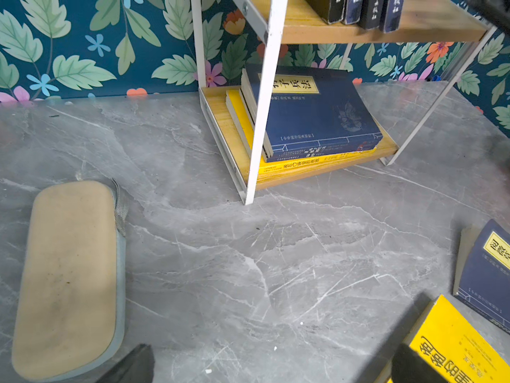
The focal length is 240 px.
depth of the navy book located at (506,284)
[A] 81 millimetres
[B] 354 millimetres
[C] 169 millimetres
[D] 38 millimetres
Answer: [B]
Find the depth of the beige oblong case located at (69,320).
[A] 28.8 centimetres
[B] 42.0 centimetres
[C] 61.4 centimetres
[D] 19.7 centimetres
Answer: [D]
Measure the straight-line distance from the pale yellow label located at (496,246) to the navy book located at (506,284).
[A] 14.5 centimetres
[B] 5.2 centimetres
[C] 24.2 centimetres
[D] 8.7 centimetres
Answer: [B]
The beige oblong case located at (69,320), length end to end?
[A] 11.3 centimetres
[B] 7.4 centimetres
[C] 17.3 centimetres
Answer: [C]
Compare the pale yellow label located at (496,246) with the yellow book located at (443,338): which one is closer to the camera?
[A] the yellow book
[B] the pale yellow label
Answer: [A]
